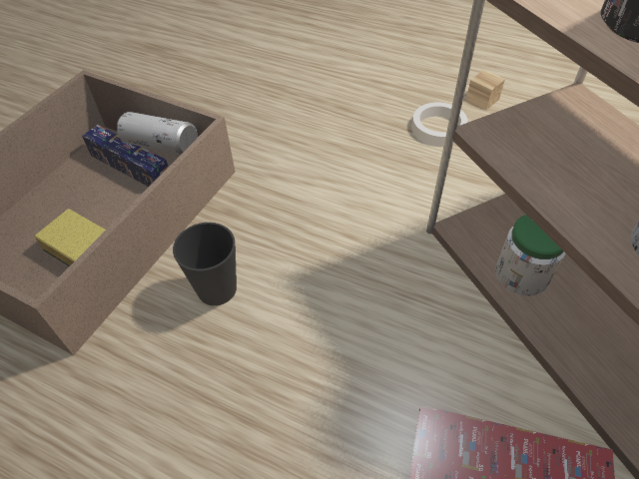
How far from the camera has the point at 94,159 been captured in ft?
3.218

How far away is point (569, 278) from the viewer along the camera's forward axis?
0.777 meters

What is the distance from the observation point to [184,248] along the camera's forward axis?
74.5 centimetres

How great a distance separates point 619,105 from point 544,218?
1.998 feet

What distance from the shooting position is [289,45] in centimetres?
121.0

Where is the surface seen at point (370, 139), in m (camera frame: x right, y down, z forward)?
(0.095, -0.186, 1.004)

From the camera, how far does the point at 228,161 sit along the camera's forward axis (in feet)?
3.022

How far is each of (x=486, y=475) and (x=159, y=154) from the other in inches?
29.19

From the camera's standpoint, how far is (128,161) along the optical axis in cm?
90.9

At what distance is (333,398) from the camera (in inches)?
27.16

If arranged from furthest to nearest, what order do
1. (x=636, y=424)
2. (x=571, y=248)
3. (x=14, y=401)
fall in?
(x=14, y=401), (x=636, y=424), (x=571, y=248)

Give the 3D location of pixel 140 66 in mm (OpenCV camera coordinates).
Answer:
(-388, -375, 1170)

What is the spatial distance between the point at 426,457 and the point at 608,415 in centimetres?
22.9

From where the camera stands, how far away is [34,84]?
1137 millimetres

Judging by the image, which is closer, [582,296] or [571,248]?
[571,248]

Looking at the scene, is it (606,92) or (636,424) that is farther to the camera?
(606,92)

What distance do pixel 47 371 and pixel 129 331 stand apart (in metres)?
0.113

